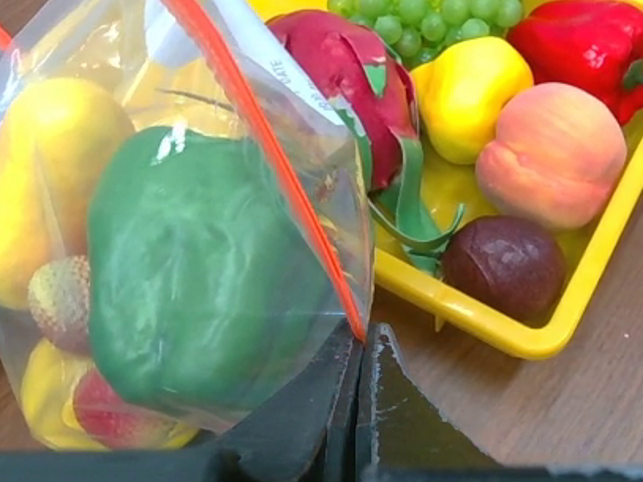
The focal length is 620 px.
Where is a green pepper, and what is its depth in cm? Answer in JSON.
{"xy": [212, 291], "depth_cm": 15.8}
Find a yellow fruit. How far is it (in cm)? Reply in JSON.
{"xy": [62, 131], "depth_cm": 20.5}
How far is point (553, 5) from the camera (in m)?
0.39
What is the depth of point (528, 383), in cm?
33.5
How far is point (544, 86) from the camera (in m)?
0.34
